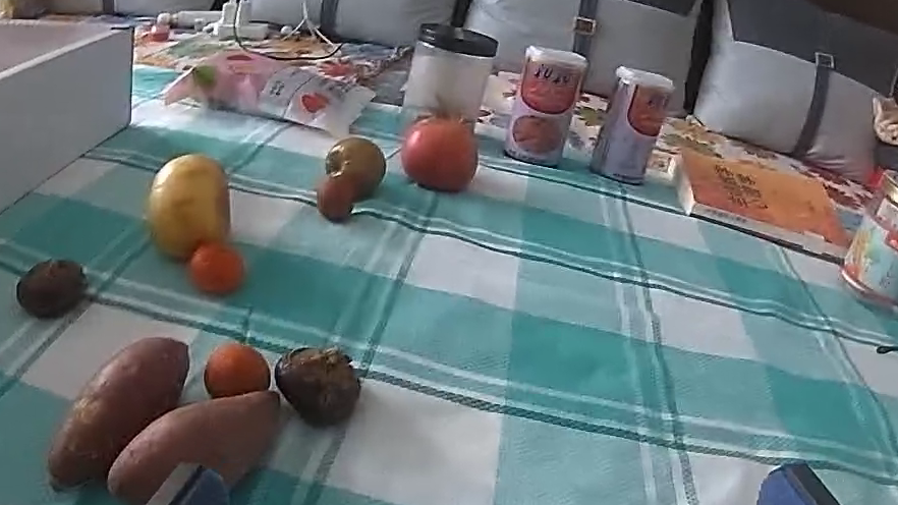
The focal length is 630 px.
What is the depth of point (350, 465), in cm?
26.8
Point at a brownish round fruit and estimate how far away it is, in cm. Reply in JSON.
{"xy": [357, 159], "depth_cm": 48.1}
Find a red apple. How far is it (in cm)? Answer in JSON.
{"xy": [437, 150], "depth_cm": 52.4}
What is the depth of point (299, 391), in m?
0.278
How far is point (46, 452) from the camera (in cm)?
22.2
